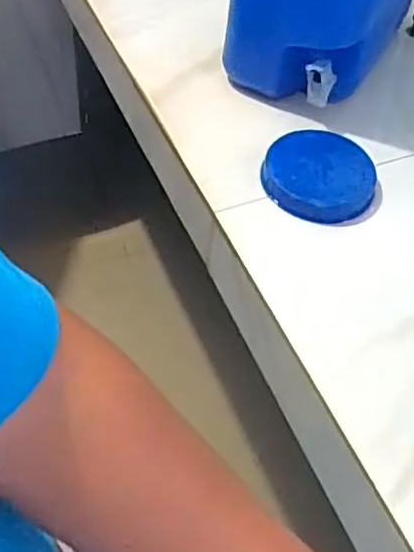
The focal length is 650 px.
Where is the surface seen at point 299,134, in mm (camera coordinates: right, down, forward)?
(105, -162, 717)

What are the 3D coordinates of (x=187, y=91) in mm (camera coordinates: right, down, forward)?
(-25, -238, 802)

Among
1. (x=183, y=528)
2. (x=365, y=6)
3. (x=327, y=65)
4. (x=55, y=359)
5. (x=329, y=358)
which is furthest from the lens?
(x=327, y=65)

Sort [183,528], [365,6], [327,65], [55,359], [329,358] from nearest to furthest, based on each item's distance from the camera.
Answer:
1. [55,359]
2. [183,528]
3. [329,358]
4. [365,6]
5. [327,65]

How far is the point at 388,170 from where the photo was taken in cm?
72.2

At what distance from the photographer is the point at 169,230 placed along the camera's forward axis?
5.600 ft

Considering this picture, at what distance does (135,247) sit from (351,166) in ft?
3.662

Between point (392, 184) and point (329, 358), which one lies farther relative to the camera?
point (392, 184)

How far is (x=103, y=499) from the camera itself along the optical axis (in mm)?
376

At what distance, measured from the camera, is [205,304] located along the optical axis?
5.861 feet

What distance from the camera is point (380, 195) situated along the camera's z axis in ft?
2.267

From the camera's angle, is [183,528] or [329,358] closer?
[183,528]

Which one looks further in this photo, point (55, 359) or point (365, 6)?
point (365, 6)

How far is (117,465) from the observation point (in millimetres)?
370

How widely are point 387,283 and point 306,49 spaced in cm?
27.4

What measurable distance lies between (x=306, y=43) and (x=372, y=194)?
0.602 ft

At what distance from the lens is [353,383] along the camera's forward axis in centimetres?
57.6

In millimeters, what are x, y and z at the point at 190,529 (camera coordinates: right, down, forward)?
(-9, 133, 392)

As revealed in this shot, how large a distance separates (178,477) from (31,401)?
9.6 cm

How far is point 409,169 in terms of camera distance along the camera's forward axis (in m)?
0.723

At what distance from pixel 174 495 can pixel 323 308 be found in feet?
0.910

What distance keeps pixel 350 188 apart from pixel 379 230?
0.169 feet

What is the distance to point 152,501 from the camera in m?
0.383
